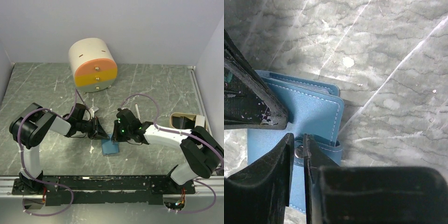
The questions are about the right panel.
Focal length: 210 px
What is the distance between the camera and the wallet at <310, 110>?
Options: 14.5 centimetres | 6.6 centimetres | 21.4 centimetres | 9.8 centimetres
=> 14.5 centimetres
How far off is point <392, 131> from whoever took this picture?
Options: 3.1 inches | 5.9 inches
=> 5.9 inches
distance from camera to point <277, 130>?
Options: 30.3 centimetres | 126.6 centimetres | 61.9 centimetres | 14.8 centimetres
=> 14.8 centimetres
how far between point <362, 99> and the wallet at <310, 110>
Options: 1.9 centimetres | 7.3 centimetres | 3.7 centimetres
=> 3.7 centimetres
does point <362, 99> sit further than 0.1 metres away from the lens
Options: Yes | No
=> Yes
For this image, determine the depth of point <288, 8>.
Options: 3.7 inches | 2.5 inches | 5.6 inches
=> 5.6 inches
